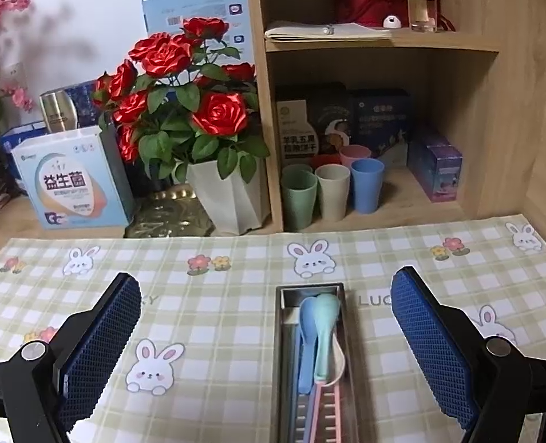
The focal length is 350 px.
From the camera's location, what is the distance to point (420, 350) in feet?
0.306

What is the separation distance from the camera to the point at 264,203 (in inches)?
28.54

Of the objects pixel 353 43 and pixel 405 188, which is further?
pixel 405 188

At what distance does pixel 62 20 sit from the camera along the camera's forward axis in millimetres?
755

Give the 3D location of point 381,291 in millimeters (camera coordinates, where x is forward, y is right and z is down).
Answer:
(529, 169, 112)

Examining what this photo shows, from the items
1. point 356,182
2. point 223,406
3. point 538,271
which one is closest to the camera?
point 223,406

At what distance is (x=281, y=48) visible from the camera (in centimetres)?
48.2

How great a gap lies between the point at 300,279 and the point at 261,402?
22.8cm

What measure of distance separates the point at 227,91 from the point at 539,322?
2.029 ft

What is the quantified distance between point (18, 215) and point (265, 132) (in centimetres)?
84.5

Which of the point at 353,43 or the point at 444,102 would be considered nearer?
the point at 353,43

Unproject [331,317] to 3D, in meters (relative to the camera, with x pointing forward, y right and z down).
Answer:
(0.455, 0.077, 0.128)

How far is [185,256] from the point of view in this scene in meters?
0.642

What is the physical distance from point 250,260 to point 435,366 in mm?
545

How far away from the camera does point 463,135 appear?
0.668m

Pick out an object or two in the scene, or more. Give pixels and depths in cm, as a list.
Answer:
- rose pot (226, 200): 65.8 cm
- metal tray (281, 389): 39.8 cm

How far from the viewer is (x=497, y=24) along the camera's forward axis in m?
0.449

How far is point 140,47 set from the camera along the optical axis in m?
0.504
